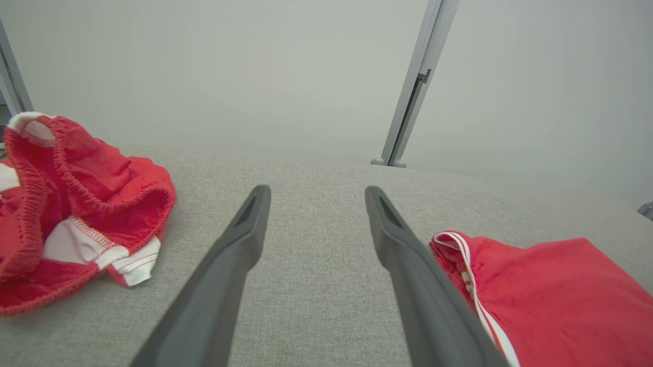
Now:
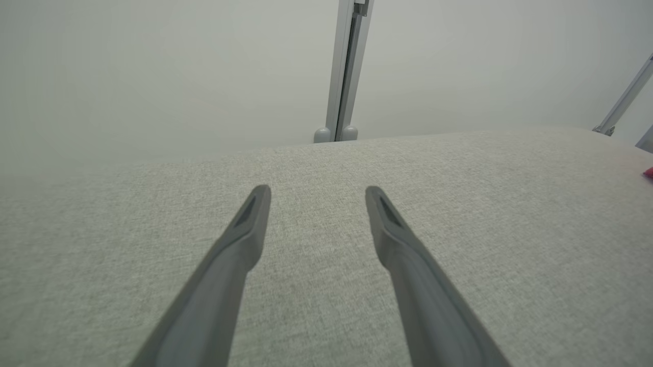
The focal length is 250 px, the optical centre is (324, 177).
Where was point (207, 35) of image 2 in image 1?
[315, 85]
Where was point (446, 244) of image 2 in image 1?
[437, 222]
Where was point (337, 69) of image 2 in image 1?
[398, 117]
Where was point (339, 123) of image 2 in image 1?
[392, 156]
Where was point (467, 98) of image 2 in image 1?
[506, 154]
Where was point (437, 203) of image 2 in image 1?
[440, 206]
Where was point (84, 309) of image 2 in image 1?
[276, 204]
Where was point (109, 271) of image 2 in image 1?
[281, 195]
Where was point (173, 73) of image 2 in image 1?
[287, 105]
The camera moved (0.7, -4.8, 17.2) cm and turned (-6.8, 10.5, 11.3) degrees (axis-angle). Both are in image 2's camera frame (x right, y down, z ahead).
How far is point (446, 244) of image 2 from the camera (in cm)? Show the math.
Same point in image 1: (437, 222)
Lens distortion: small
With the camera's turn undone = (437, 222) rotated by (6.8, -10.5, -11.3) degrees = (388, 173)
Parallax in y = 173 − 244 = -71 px
Pixels from centre = 173 − 177 = -4 px
Depth = (focal length × move down − pixels from centre × move ahead) ÷ parallax = (250 × (-4.8) − (-4) × 17.2) ÷ (-71) = (-1200 − (-68.8)) ÷ (-71) = -1131.2 ÷ (-71) = 15.9 cm
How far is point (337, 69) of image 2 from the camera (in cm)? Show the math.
Same point in image 1: (398, 117)
Lens distortion: small
With the camera's turn undone = (398, 117) rotated by (6.8, -10.5, -11.3) degrees = (336, 78)
Parallax in y = 78 − 69 = 9 px, too small to triangulate
Estimated depth ≈ 50.2 cm
